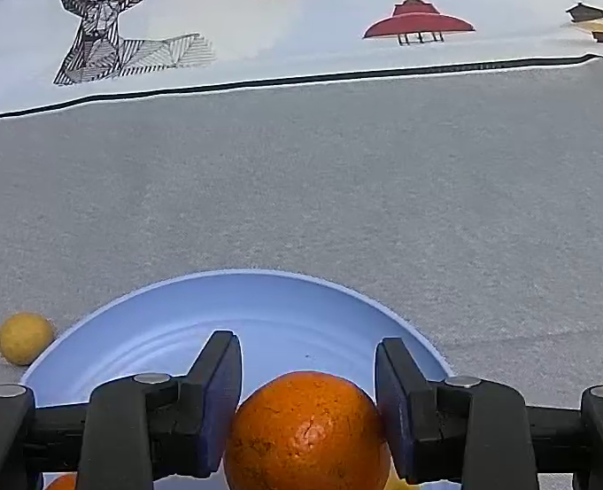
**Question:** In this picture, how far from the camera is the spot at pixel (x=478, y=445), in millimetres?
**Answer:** 81 millimetres.

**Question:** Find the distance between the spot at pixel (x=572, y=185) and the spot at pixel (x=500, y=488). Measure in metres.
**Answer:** 0.321 metres.

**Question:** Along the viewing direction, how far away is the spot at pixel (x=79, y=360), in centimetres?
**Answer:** 29.1 centimetres.

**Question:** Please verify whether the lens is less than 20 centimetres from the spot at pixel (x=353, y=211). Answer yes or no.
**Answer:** No.

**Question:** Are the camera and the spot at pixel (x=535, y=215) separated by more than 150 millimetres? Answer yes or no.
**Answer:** Yes.

